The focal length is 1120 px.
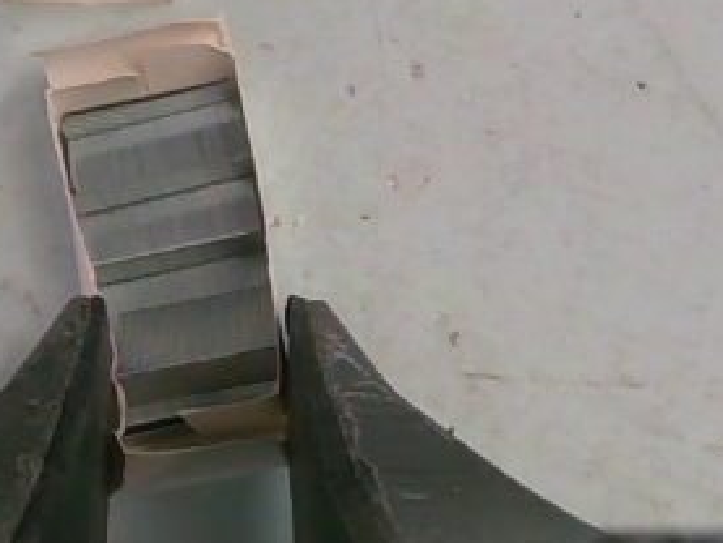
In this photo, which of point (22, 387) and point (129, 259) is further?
point (129, 259)

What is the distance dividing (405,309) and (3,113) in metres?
0.071

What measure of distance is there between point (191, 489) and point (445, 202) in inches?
2.17

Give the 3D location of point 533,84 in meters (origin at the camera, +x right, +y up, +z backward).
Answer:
(0.026, 0.029, -0.175)

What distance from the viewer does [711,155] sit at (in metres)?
0.171

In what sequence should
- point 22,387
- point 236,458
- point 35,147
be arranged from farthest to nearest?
point 35,147, point 236,458, point 22,387

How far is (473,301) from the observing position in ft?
0.532

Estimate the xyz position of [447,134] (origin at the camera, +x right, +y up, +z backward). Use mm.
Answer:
(12, 21, -172)

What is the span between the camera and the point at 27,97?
0.571 feet

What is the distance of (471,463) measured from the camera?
0.309ft

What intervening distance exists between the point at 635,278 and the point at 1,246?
92mm

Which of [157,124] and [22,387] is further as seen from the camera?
[157,124]

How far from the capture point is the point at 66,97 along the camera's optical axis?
0.163 m

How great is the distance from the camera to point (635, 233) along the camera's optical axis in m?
0.166

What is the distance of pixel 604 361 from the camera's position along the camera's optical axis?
0.159 metres

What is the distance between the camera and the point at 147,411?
147 mm

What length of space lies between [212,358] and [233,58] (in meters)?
0.054

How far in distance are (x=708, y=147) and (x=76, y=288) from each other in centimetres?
9.5

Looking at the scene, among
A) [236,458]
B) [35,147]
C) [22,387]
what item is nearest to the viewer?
[22,387]

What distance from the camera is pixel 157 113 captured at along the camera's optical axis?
162 mm

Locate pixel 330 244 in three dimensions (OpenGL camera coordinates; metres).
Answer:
(-0.005, 0.004, -0.165)

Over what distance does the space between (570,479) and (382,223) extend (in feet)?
0.143
